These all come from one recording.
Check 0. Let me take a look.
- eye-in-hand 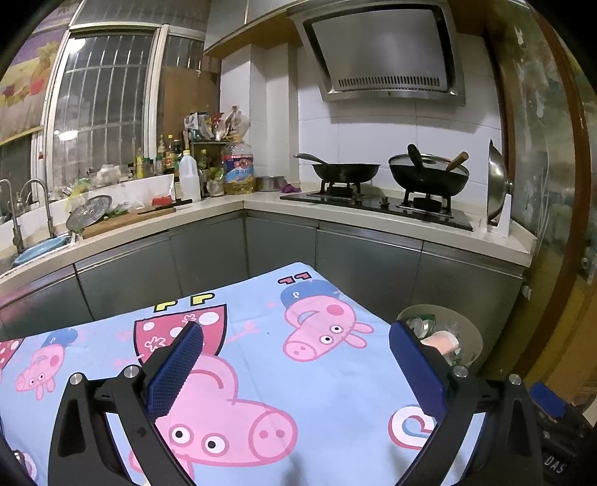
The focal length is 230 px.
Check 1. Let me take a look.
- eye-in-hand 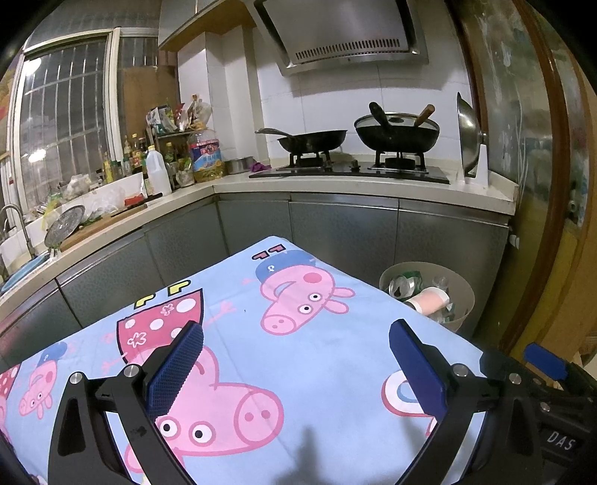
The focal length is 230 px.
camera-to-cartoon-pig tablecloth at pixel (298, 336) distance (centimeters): 32
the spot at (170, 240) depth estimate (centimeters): 81
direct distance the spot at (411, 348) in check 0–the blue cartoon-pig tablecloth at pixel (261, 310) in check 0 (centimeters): 38
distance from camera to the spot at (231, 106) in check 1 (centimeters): 117
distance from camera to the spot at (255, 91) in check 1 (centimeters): 112
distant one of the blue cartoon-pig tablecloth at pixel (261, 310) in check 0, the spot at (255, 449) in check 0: blue cartoon-pig tablecloth at pixel (261, 310) in check 0
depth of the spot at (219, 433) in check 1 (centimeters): 19
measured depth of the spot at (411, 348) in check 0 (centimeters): 9
